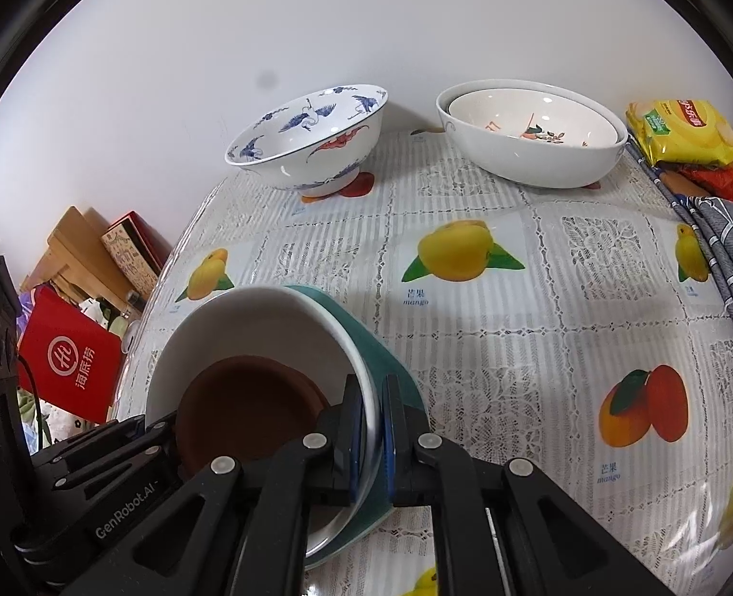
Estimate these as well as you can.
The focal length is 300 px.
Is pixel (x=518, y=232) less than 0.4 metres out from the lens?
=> yes
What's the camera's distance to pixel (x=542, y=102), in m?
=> about 0.248 metres
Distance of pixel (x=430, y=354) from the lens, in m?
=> about 0.174 metres
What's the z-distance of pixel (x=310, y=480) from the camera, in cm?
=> about 6.4 centimetres
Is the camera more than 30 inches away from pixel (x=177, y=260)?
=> no
